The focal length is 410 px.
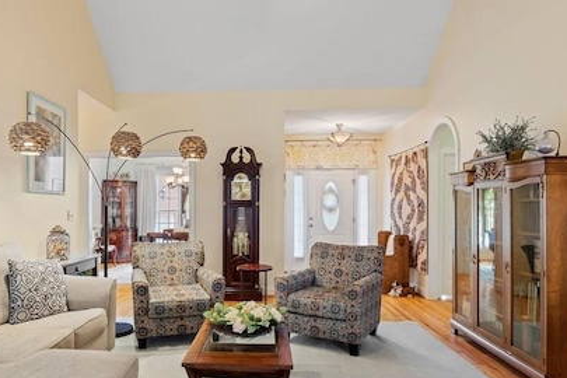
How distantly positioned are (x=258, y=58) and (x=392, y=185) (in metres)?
3.17

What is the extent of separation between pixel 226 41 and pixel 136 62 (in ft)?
3.99

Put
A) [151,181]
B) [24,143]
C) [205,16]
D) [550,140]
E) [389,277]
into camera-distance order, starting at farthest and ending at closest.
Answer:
[151,181]
[389,277]
[205,16]
[550,140]
[24,143]

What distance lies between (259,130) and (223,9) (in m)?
1.58

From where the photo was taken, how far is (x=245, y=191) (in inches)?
213

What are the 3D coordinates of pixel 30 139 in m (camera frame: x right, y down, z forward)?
(-1.85, -0.36, 2.77)

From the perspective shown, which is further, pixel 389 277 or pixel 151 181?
pixel 151 181

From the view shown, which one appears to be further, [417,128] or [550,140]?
[417,128]

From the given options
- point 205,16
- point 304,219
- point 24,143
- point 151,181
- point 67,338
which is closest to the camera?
point 67,338

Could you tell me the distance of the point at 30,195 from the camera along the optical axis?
3443mm

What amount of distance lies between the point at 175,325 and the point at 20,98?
93.8 inches

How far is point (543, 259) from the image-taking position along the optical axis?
295 cm

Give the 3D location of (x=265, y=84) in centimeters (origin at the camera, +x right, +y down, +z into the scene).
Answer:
(-28, -139, 560)

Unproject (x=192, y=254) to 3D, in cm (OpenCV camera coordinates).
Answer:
(-94, 66, 404)

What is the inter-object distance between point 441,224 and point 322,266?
2.33m

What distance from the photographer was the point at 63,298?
2.66m

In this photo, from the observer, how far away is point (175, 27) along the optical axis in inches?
194

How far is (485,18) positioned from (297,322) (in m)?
3.42

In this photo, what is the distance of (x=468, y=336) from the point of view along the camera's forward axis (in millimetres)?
3855

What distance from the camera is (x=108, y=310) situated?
2.87m

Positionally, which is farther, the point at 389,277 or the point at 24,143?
the point at 389,277

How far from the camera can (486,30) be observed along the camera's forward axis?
4.34 m

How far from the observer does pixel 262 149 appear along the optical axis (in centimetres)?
562
